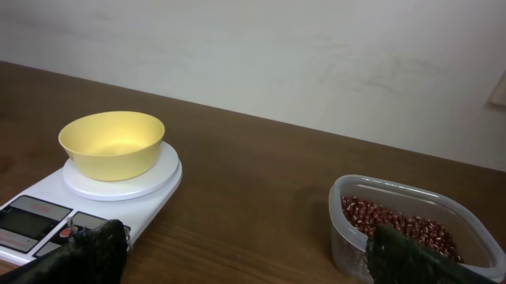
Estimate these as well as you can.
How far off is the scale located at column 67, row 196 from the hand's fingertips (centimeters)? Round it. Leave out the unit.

30

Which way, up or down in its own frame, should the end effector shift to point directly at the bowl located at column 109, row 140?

down

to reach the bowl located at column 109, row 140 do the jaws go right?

nope

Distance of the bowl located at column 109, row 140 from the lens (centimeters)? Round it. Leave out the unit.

37

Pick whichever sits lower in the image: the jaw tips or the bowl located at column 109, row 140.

the jaw tips

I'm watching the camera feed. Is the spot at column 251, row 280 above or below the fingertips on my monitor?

below

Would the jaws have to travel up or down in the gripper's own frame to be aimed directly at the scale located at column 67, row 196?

down

